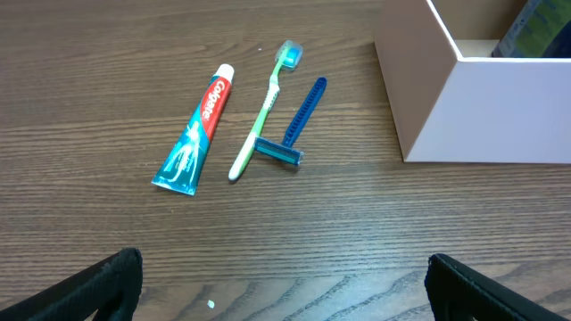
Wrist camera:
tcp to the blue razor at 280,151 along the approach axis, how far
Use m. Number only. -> 0.149
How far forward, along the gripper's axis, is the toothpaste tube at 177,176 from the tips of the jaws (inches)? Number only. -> 5.2
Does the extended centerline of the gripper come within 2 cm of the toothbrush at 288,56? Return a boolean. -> false
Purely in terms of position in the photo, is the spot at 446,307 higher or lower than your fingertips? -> lower
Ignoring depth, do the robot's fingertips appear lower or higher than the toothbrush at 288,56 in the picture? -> lower
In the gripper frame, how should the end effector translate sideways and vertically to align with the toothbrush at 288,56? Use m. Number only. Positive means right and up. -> [0.002, 0.035]
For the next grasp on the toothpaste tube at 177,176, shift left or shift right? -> left
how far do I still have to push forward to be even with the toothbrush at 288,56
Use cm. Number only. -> 27.5
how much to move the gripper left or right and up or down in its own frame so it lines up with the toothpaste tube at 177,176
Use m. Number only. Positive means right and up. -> [-0.088, -0.042]
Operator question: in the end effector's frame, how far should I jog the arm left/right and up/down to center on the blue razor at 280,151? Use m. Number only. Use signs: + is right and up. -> [-0.005, -0.026]
